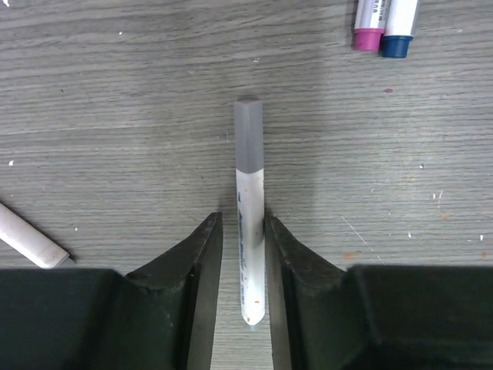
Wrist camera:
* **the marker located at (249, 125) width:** 1.2 cm
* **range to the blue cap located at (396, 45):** 11.3 cm
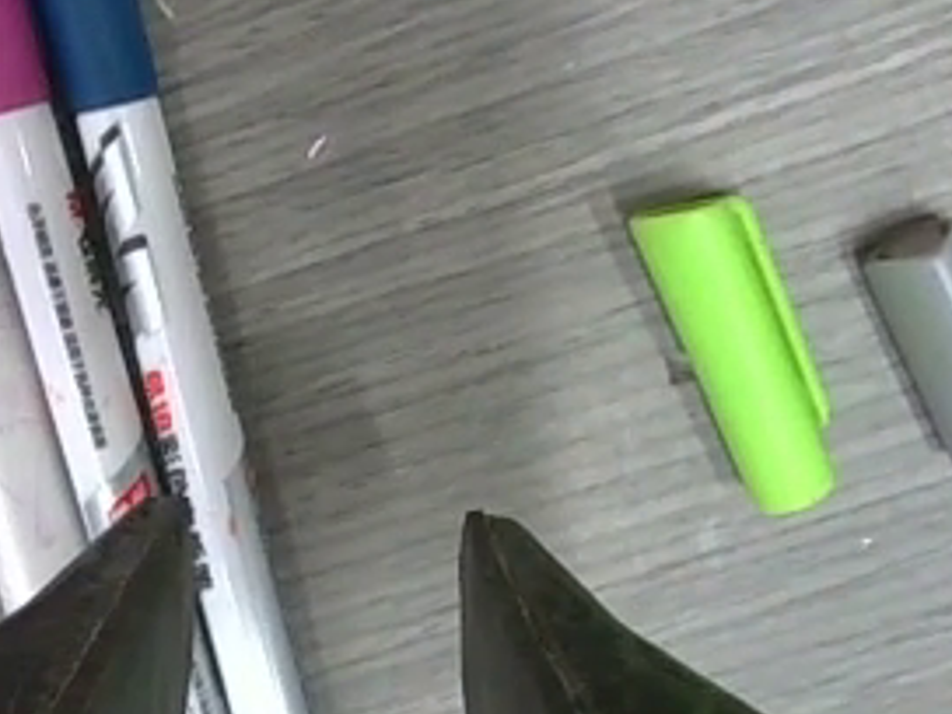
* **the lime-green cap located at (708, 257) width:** 1.5 cm
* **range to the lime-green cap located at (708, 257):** 16.0 cm
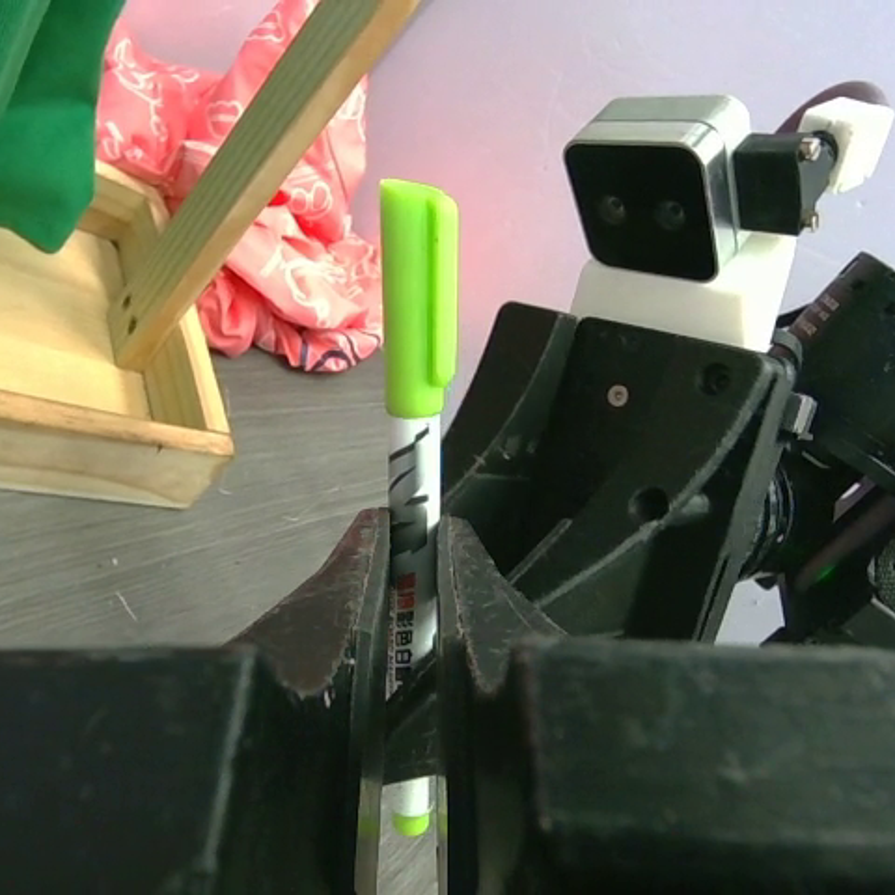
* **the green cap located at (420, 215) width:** 1.3 cm
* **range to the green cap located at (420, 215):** 12.2 cm
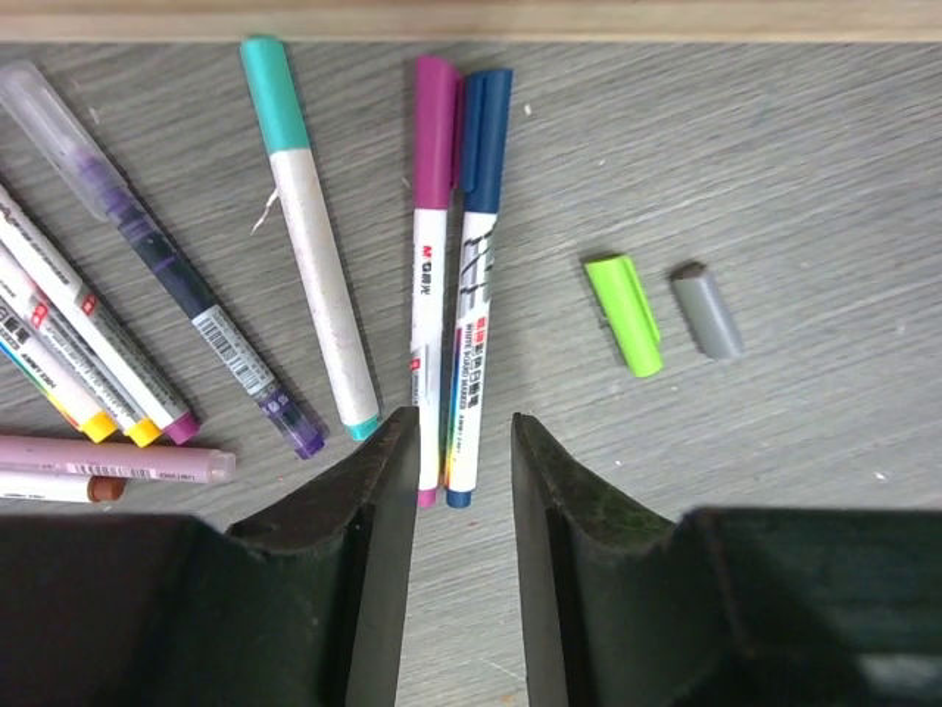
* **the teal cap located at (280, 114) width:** 1.2 cm
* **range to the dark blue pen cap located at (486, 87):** 15.6 cm
